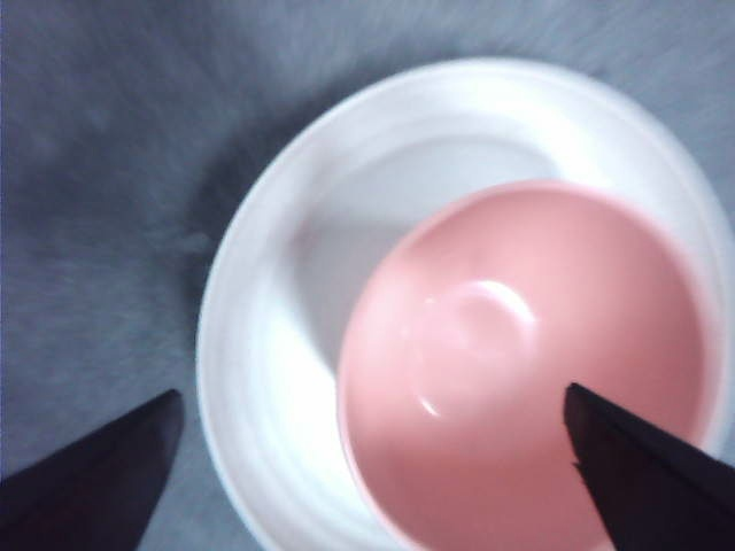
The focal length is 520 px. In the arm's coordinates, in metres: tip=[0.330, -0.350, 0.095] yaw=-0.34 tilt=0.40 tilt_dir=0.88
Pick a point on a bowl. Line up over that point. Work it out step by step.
Bowl: pixel (540, 286)
Spot straight below the gripper: (360, 372)
Error right in the image: about 0.073 m
Error up in the image: about 0.027 m
Image right, in the arm's axes = (cos(yaw), sin(yaw)) = (cos(-0.34), sin(-0.34)) = (0.943, -0.333)
Image up, in the arm's axes = (-sin(yaw), cos(yaw)) = (0.333, 0.943)
Move = error right * image right + error up * image up = 0.073 * (0.943, -0.333) + 0.027 * (0.333, 0.943) = (0.078, 0.001) m
Goal = tip + move = (0.330, -0.350) + (0.078, 0.001) = (0.408, -0.349) m
Length of the move = sqrt(0.078^2 + 0.001^2) = 0.078 m
Lined up already (within 0.02 m)? 0.078 >= 0.02, so no
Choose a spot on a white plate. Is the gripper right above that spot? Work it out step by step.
White plate: pixel (440, 132)
Spot straight below the gripper: (360, 372)
Error right in the image: about 0.033 m
Error up in the image: about 0.084 m
Image right, in the arm's axes = (cos(yaw), sin(yaw)) = (cos(-0.34), sin(-0.34)) = (0.943, -0.333)
Image up, in the arm's axes = (-sin(yaw), cos(yaw)) = (0.333, 0.943)
Move = error right * image right + error up * image up = 0.033 * (0.943, -0.333) + 0.084 * (0.333, 0.943) = (0.059, 0.068) m
Goal = tip + move = (0.330, -0.350) + (0.059, 0.068) = (0.389, -0.282) m
Length of the move = sqrt(0.059^2 + 0.068^2) = 0.090 m
Lined up (within 0.02 m)? 0.090 >= 0.02, so no
